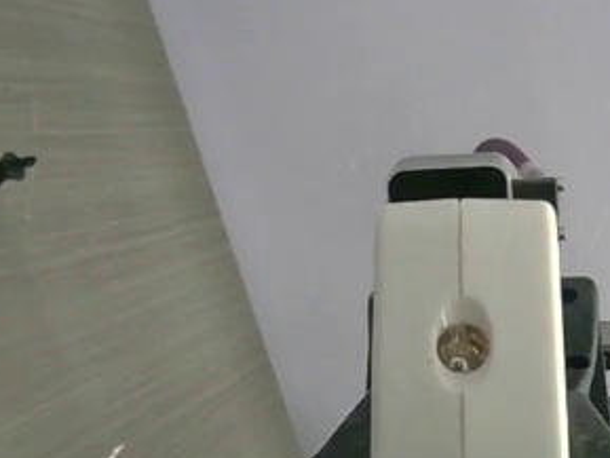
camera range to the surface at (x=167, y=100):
88.6 centimetres
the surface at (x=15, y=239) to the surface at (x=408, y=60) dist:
40.4 centimetres
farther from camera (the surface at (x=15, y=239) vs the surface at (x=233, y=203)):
The surface at (x=233, y=203)
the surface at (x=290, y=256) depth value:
91.9 centimetres
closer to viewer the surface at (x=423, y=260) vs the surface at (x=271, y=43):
The surface at (x=423, y=260)
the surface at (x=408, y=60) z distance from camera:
86.9 centimetres
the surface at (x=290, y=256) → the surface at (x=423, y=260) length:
82.4 centimetres
